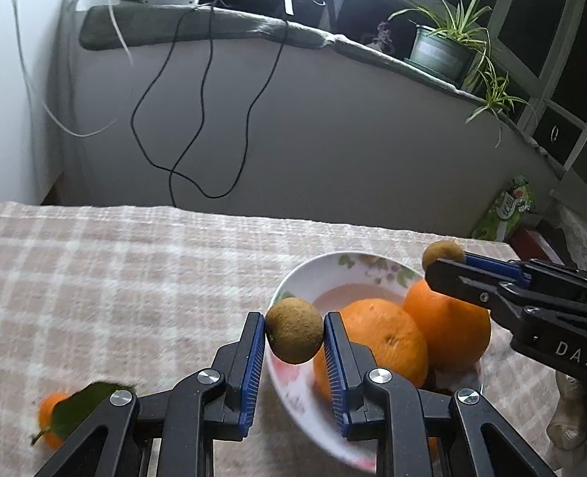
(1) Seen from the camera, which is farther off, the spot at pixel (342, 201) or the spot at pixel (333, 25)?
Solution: the spot at pixel (333, 25)
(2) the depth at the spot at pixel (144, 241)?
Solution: approx. 22.9 cm
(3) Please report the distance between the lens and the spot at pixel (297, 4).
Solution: approx. 44.0 cm
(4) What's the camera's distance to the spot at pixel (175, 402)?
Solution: approx. 6.4 cm
